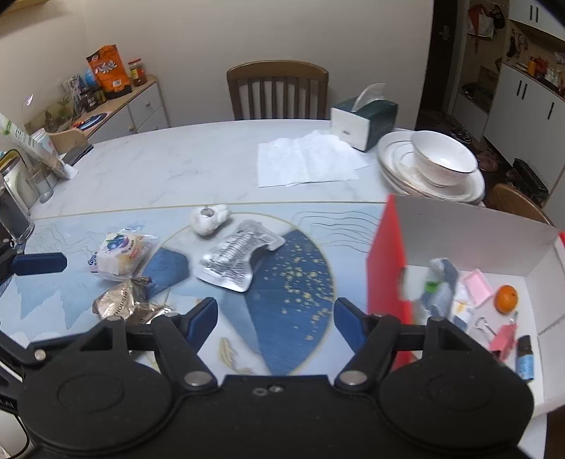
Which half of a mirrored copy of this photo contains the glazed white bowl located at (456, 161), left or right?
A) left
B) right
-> A
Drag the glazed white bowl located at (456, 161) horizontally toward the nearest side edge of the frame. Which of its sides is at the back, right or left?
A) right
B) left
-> B
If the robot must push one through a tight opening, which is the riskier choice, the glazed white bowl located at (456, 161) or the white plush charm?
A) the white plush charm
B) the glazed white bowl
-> B
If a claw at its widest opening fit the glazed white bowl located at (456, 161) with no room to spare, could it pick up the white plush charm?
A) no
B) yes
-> B
